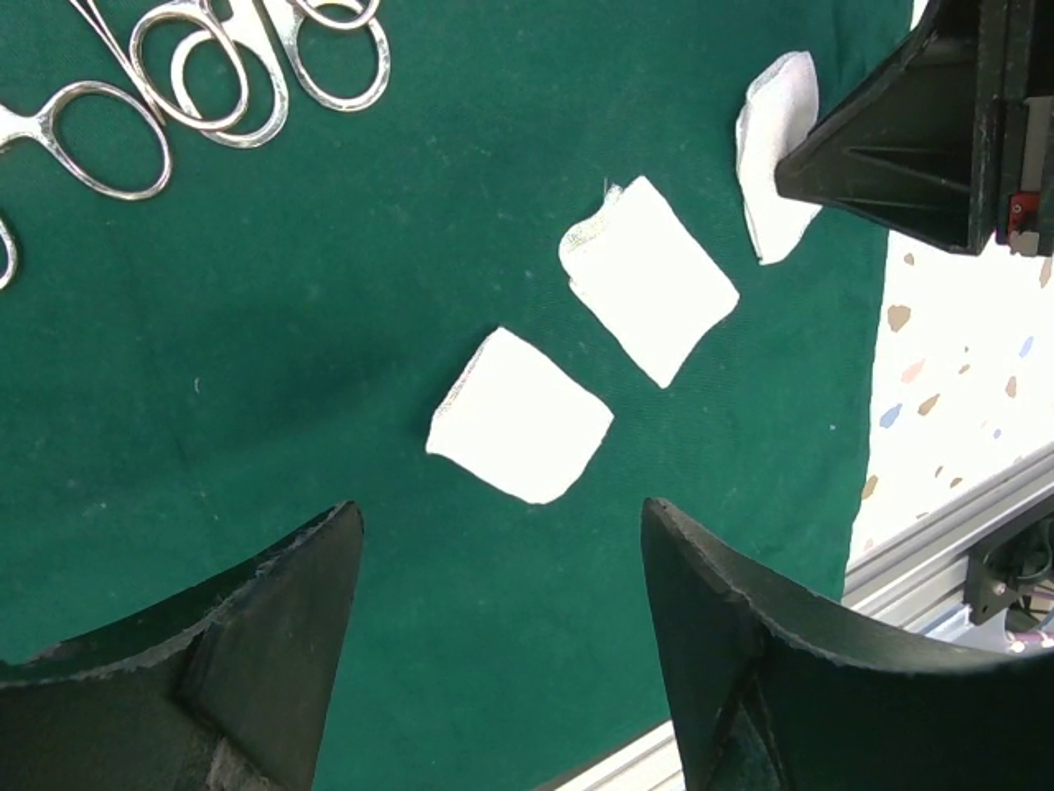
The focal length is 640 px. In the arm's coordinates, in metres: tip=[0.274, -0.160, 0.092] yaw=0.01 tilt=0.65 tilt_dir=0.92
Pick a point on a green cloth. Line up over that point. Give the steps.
Green cloth: pixel (233, 350)
Spot straight below the gripper: (412, 404)
Error right in the picture ≈ -0.052 m
Error up in the picture ≈ 0.025 m
Picture right, in the arm's axes = (cos(yaw), sin(yaw)) = (cos(0.01), sin(0.01)) = (1.000, 0.010)
Picture up, in the arm's axes = (-sin(yaw), cos(yaw)) = (-0.010, 1.000)
Move = error right × picture right + error up × picture up = -0.052 × (1.000, 0.010) + 0.025 × (-0.010, 1.000) = (-0.052, 0.024) m
New position = tip + move = (0.274, -0.160) + (-0.052, 0.024) = (0.222, -0.136) m
Distance to move = √((-0.052)² + 0.024²) = 0.057 m
Lined up before moving (within 0.02 m)? 0.057 ≥ 0.02, so no
